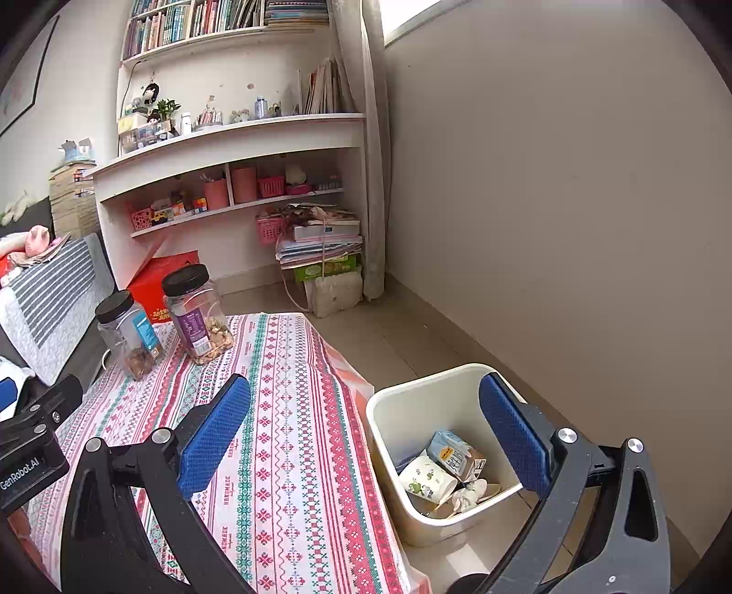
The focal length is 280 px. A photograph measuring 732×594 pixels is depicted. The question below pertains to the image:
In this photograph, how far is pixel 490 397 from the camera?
9.7 cm

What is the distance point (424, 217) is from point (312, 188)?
51.7 cm

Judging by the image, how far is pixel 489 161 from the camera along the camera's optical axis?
579 mm

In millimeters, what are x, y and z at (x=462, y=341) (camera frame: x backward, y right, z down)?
(-824, 296, 132)

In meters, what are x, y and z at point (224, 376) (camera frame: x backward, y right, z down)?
(-0.433, -0.247, 0.136)

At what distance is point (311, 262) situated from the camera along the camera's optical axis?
3.304 feet

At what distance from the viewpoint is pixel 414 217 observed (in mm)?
951

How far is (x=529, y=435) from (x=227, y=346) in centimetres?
54.4

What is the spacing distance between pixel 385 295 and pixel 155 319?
97.1 cm

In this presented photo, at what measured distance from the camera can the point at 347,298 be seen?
1.101 m

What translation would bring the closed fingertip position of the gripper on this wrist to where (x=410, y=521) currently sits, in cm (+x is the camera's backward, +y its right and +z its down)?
(-10.9, 4.8, 21.2)

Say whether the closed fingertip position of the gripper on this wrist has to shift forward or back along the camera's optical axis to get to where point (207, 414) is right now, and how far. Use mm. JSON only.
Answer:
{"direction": "back", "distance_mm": 52}

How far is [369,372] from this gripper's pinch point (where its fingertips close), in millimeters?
711

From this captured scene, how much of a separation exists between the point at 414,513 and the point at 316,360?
0.326 m

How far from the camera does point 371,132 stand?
84.4cm

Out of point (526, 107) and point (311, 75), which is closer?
point (526, 107)

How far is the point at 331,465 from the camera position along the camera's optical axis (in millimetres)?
296

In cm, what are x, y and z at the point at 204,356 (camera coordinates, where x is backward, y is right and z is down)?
(-46.4, -30.8, 11.1)

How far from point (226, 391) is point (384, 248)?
1.018 meters

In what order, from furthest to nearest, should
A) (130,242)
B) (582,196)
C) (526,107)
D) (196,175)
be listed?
(196,175) → (130,242) → (526,107) → (582,196)

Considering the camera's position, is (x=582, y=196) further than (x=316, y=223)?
No

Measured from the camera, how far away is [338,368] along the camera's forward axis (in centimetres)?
56.7

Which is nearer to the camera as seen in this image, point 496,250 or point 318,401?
point 318,401

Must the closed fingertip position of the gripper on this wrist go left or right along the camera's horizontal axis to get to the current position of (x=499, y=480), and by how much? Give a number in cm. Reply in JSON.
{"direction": "right", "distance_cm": 24.1}

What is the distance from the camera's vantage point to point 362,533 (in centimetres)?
21.5

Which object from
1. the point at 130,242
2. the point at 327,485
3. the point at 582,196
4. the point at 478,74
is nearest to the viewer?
the point at 327,485

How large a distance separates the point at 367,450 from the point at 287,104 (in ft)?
4.512
